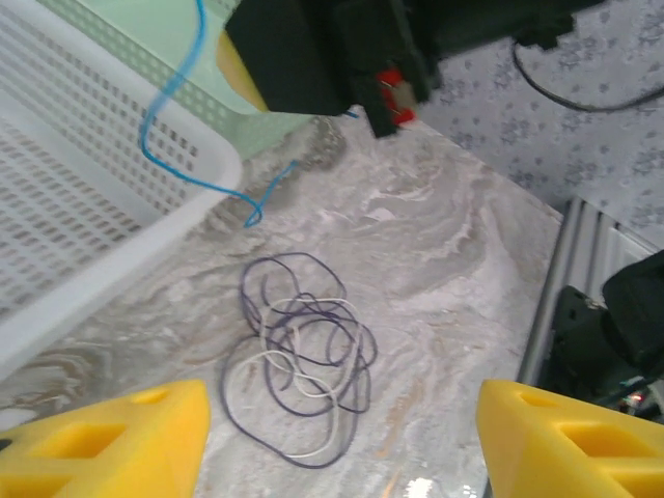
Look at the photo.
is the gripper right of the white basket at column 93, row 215 Yes
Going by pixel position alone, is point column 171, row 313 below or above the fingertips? Above
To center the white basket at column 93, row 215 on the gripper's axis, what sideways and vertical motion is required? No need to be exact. 0.21 m to the left; 0.05 m down
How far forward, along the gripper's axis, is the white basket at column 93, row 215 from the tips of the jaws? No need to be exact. 0.25 m
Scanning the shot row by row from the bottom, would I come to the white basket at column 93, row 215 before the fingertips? No
